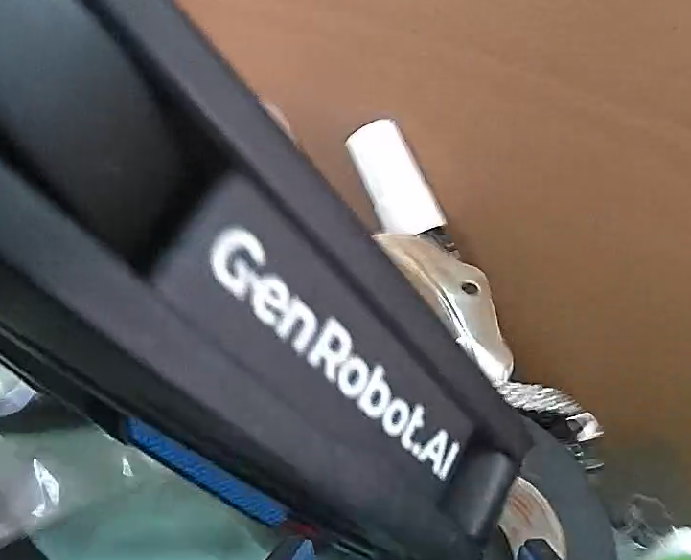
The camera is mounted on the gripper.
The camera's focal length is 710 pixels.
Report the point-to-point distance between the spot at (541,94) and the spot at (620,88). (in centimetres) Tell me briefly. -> Roughly 2.4 centimeters in a straight line.
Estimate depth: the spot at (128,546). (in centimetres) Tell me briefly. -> 17.6 centimeters.
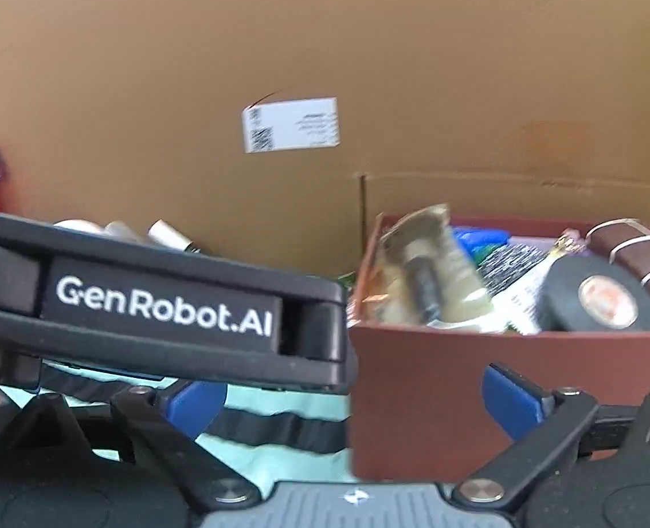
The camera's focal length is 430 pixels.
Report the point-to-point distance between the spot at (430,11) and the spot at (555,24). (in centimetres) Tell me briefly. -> Roughly 11.4 centimeters in a straight line.
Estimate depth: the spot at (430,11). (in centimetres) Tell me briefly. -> 31.2 centimeters.
